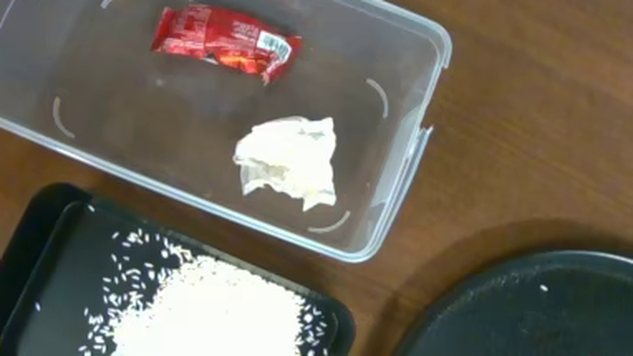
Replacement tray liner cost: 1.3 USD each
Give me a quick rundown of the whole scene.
A clear plastic container on a brown wooden table holds a shiny red packet and a crumpled white tissue-like wad. Below it is a black tray with a pile of white rice-like grains. Part of a round dark pan or dish shows at the lower right.
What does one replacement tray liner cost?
A replacement tray liner costs 1.3 USD.
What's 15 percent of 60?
It's 9
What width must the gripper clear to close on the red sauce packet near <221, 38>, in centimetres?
4.3 centimeters
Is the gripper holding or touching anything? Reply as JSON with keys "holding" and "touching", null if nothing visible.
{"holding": null, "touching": null}
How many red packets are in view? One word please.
One
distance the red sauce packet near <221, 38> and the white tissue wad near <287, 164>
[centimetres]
12.0 centimeters
